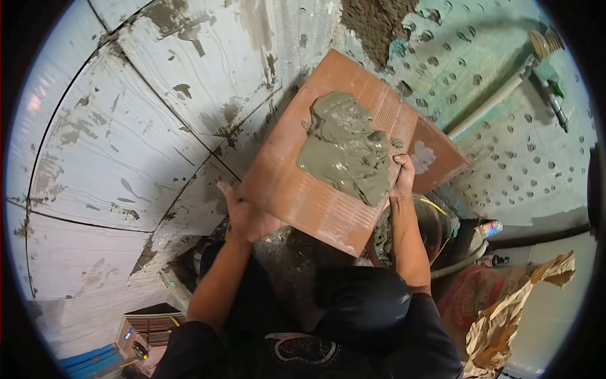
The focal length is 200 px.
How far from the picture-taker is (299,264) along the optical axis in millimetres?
696

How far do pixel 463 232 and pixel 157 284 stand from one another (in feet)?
4.45

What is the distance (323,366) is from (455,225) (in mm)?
895

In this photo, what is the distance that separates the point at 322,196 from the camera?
329 millimetres

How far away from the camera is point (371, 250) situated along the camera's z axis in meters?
0.53

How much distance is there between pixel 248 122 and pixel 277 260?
499 mm

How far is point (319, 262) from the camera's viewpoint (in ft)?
2.31

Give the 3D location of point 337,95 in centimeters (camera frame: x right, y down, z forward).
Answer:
(5.6, -16.4, 29.9)

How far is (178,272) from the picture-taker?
1.974 ft

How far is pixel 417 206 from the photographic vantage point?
589mm

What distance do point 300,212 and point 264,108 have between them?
12.19 inches

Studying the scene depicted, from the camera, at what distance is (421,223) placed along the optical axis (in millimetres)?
610

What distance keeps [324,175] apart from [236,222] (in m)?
0.17

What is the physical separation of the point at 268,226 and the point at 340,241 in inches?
5.34

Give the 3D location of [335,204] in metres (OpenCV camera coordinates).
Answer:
(0.053, 0.023, 0.335)

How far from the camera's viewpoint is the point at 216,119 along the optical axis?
35.0 cm

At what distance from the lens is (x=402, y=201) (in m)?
0.38

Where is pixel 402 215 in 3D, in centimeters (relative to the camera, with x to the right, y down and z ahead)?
(20.9, 5.1, 37.7)
